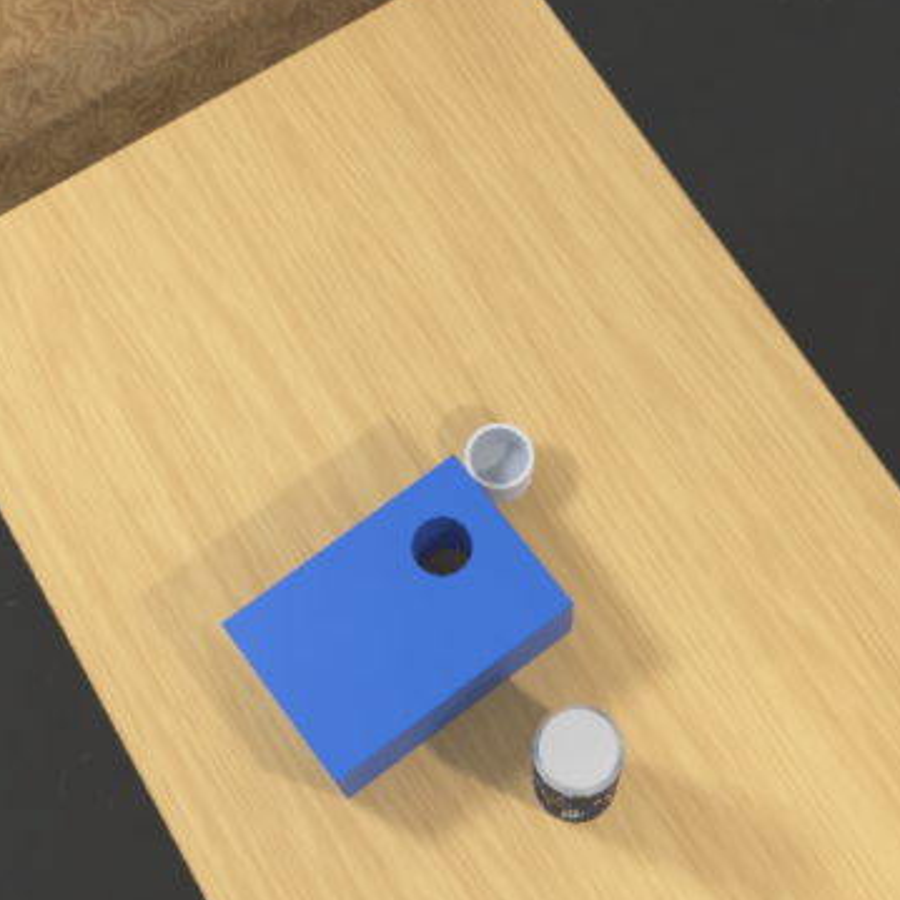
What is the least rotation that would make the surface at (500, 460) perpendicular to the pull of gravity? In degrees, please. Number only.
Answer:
1
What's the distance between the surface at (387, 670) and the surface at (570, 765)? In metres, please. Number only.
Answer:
0.140
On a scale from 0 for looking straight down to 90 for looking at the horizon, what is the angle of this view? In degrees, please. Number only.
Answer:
18
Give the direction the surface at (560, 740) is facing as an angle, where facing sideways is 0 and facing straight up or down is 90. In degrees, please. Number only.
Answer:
90
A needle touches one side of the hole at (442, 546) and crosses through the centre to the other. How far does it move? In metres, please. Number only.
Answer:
0.039
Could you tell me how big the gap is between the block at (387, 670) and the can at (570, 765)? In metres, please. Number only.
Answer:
0.052
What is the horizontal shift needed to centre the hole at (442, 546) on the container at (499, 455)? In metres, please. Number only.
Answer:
0.080
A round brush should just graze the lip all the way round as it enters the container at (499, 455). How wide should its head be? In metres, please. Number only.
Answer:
0.039
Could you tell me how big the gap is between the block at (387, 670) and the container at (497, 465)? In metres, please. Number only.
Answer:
0.006
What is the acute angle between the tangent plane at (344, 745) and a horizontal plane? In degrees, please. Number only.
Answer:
0
